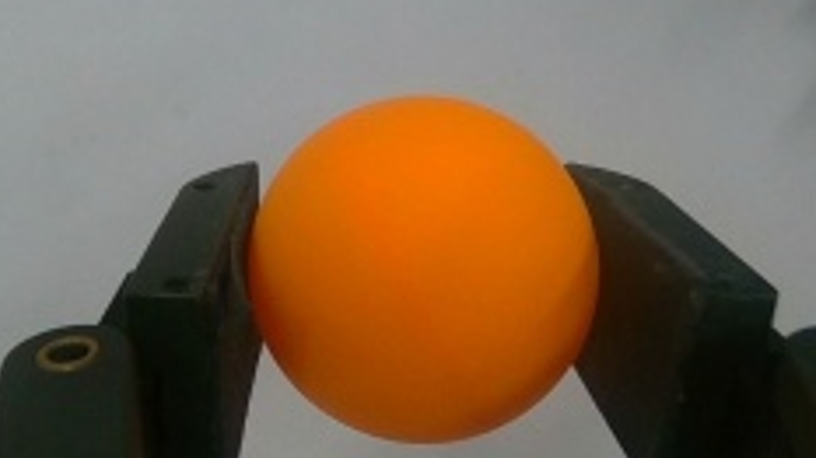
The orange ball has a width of 1.6 in.
